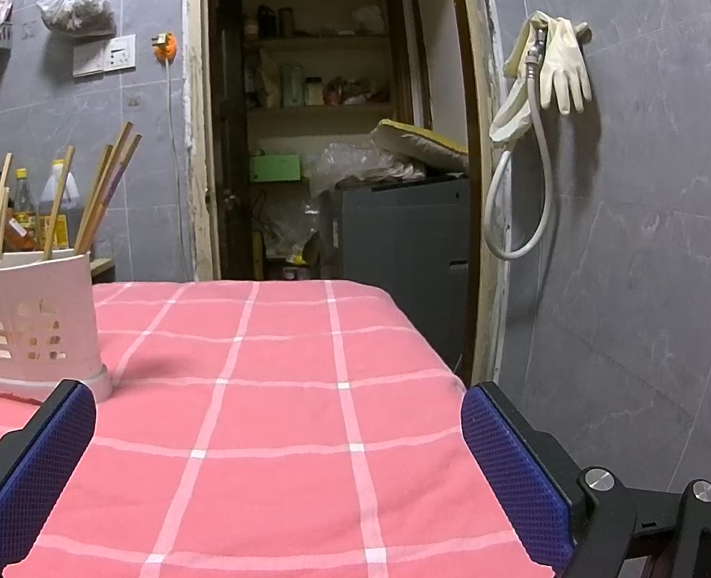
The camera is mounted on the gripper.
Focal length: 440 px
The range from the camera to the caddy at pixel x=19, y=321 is 280 mm.
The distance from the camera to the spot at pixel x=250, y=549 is 187 mm.
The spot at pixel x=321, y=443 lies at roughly 290 mm from the camera.
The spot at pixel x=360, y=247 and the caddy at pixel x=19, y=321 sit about 1144 mm from each other.
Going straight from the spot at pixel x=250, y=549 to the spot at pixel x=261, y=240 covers 1959 mm.
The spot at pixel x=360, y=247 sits 1377 mm from the camera.
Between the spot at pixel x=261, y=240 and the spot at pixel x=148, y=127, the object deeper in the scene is the spot at pixel x=261, y=240.
